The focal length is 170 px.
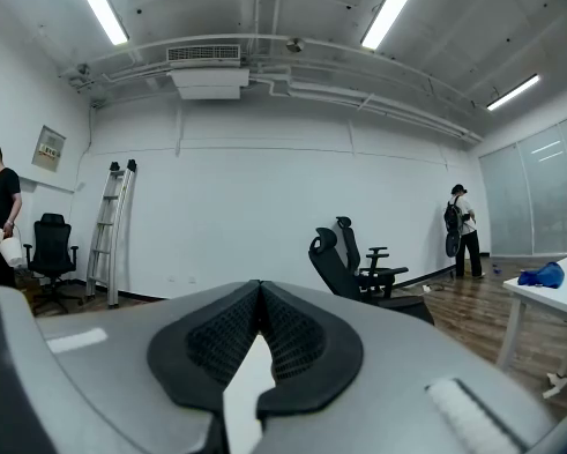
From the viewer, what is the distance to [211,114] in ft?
27.25

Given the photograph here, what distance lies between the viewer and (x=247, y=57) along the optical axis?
20.412 feet

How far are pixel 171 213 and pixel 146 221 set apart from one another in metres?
1.55

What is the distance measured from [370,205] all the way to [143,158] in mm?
13135

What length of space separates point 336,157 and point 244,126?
551.2 centimetres

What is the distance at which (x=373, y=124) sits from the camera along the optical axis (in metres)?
10.09

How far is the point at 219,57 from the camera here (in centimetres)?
529.4

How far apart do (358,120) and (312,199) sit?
20.869ft

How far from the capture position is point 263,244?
335.50 inches

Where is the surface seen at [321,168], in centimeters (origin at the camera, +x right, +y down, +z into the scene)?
(212.6, -314.0, 924.6)

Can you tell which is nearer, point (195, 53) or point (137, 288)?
point (195, 53)

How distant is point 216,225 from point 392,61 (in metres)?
12.00

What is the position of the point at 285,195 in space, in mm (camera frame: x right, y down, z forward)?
(130, -1562, 8833)

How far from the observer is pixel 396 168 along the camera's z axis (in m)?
10.17

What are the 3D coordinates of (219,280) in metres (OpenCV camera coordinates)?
(-2.966, 2.613, 8.064)

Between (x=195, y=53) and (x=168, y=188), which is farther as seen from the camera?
(x=168, y=188)

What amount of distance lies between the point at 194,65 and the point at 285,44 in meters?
4.78

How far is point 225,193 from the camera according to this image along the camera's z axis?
27.301ft

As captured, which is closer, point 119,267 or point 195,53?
point 195,53

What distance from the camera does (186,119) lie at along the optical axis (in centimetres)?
802.5

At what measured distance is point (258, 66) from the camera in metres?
6.47
